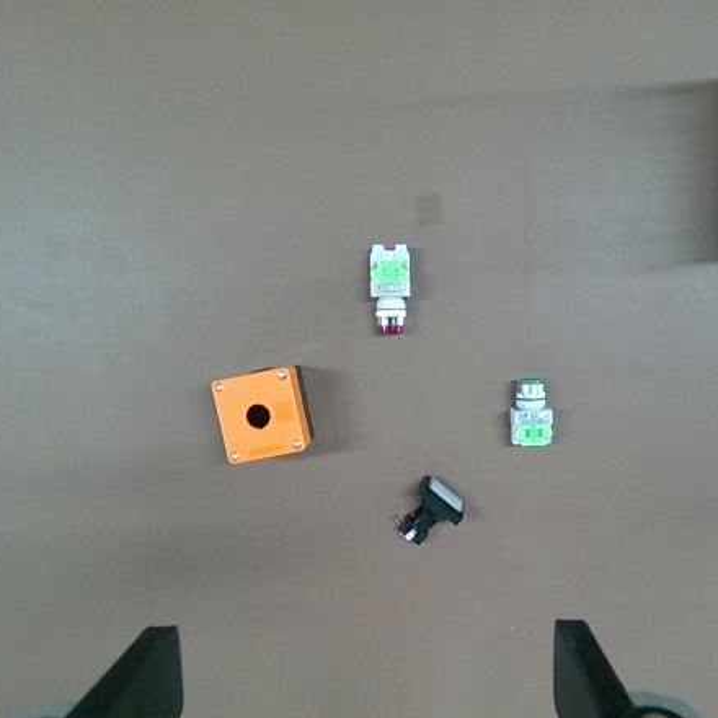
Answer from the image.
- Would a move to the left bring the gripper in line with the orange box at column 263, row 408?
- yep
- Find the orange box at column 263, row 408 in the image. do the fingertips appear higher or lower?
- lower
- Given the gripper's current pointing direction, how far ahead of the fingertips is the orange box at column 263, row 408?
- 41.2 centimetres
